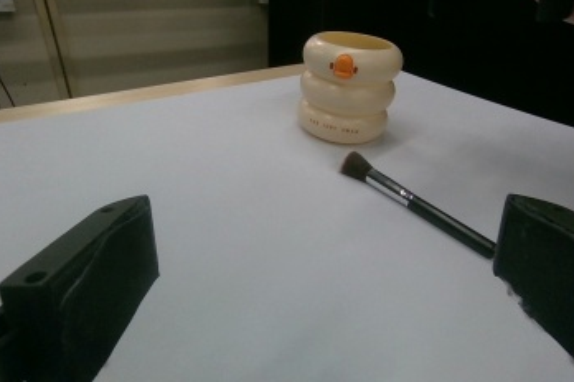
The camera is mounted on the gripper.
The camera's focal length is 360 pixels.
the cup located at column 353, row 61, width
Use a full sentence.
To grasp the cup located at column 353, row 61, the gripper must open about 0.099 m.
